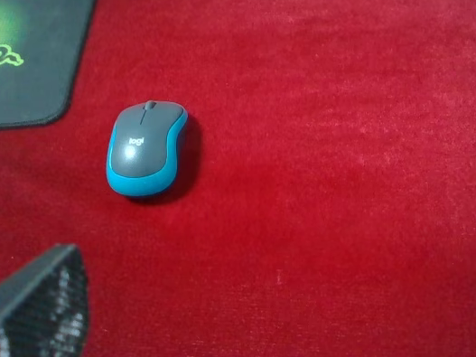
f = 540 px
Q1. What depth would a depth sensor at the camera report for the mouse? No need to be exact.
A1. 42 centimeters.

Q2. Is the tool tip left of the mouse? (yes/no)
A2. No.

